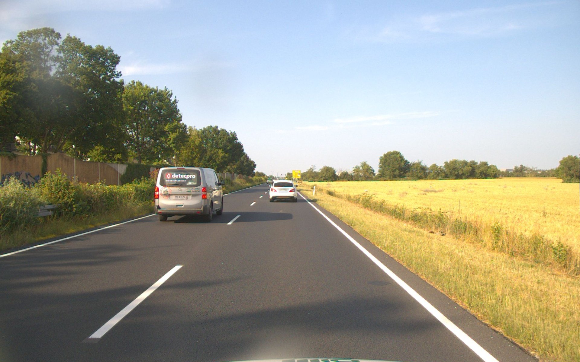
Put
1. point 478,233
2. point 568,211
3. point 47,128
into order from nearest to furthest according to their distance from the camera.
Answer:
point 478,233
point 568,211
point 47,128

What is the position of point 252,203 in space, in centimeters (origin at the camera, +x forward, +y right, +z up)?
(3008, -261, -151)

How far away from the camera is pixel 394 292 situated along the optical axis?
6.78 meters

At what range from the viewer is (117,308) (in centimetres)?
578

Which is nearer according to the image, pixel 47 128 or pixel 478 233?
pixel 478 233

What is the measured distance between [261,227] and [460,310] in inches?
412

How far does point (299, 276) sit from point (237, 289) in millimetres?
1321

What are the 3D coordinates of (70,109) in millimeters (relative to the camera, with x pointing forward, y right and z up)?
(46398, -21361, 6171)

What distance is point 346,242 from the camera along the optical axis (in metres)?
12.2

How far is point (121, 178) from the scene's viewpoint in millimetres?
58112

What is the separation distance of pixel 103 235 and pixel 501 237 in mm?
11942

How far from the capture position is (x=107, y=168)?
176ft

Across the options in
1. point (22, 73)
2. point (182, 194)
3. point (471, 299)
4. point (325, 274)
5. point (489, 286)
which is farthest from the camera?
point (22, 73)

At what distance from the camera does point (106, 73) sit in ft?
161

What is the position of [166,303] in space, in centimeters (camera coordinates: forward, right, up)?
(604, -159, -148)

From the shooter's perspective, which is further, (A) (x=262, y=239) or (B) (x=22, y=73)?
(B) (x=22, y=73)

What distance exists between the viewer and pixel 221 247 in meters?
11.0

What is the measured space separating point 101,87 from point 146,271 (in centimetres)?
4771

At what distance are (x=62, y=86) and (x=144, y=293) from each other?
44.6 metres

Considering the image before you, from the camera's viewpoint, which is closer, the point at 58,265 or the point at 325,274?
the point at 325,274

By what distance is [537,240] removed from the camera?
13747mm

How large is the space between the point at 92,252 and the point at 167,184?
228 inches

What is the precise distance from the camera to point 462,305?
6.08 m
